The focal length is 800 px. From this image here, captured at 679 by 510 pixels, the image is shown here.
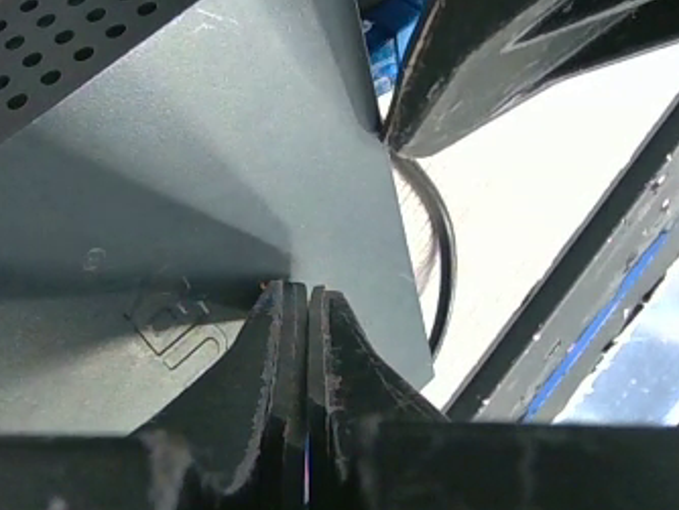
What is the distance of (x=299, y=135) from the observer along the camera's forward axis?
0.416ft

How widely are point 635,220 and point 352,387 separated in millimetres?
306

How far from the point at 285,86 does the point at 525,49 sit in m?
0.035

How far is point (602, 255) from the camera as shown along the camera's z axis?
0.363 metres

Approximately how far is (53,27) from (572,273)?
0.296 metres

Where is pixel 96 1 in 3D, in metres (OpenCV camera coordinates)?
(-0.032, -0.034, 0.102)

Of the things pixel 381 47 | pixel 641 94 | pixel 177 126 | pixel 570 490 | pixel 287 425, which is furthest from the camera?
pixel 641 94

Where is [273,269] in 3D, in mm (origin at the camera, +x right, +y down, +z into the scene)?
(-12, 2, 144)

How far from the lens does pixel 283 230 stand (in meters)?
0.139

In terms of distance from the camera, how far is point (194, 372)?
146 mm

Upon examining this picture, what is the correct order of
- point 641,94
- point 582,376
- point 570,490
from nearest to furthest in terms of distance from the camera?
point 570,490, point 641,94, point 582,376

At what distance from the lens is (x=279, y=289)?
0.137 m

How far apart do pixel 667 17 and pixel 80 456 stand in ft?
0.371

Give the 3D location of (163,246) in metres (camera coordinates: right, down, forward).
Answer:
(-0.027, -0.001, 0.121)

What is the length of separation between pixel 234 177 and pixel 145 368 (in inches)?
1.48

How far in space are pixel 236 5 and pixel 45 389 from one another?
6.4 cm

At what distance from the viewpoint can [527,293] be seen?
325 millimetres

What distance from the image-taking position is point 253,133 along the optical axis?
119 mm

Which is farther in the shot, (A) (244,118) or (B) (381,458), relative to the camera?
(A) (244,118)

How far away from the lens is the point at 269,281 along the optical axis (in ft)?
0.478

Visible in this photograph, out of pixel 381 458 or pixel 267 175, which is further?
pixel 267 175

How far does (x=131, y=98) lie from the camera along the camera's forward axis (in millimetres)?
100

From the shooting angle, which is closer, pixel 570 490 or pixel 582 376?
pixel 570 490
